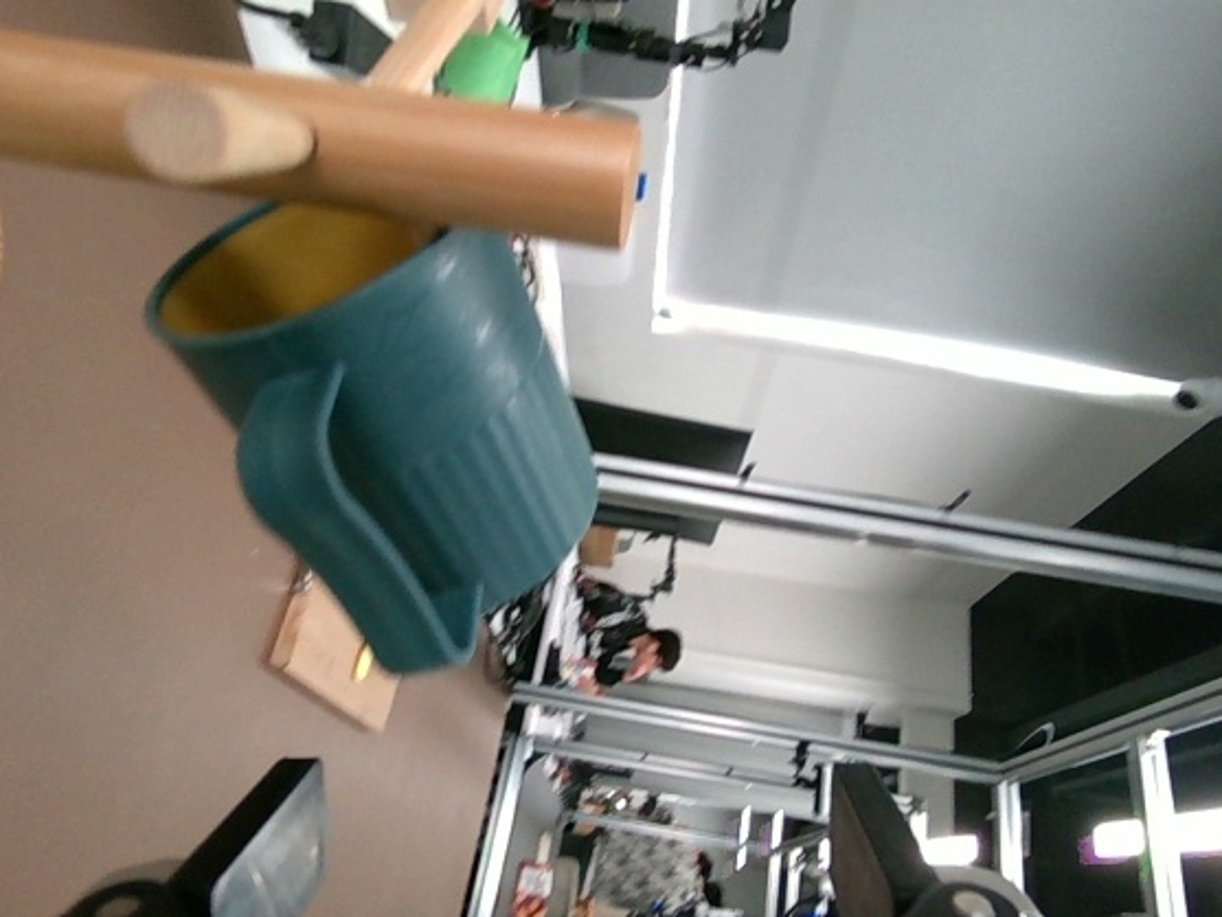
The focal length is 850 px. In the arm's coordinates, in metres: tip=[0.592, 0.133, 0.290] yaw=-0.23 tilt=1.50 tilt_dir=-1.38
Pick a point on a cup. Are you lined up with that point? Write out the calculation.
Cup: at (422, 455)
Where the gripper would land if lowered vertically: left of the image
Gap right in the image ≈ 0.056 m
Gap up in the image ≈ 0.008 m
Image right, in the arm's axes = (cos(yaw), sin(yaw)) = (cos(-0.23), sin(-0.23)) = (0.974, -0.228)
Image up, in the arm's axes = (-sin(yaw), cos(yaw)) = (0.228, 0.974)
Move = gap right × image right + gap up × image up = 0.056 × (0.974, -0.228) + 0.008 × (0.228, 0.974) = (0.056, -0.005) m
Target = tip + move = (0.592, 0.133) + (0.056, -0.005) = (0.648, 0.128) m
Distance to move = √(0.056² + (-0.005)²) = 0.056 m
Lined up (within 0.02 m)? 0.056 ≥ 0.02, so no
